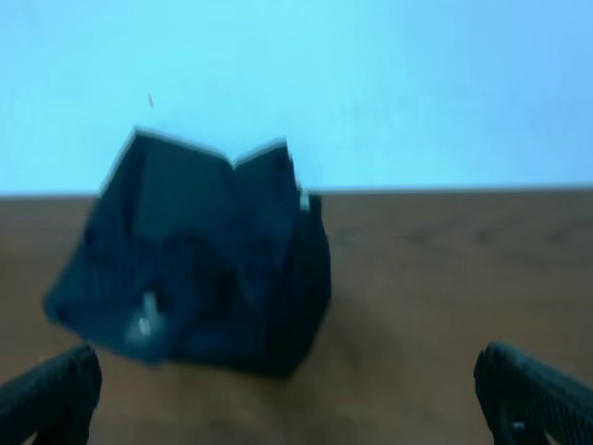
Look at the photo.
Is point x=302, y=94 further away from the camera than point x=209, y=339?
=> Yes
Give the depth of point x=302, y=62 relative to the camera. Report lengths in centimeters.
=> 49.8cm
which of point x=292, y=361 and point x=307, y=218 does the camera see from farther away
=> Point x=307, y=218
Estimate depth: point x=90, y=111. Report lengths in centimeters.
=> 54.5cm
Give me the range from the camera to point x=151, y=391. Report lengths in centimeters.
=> 43.4cm
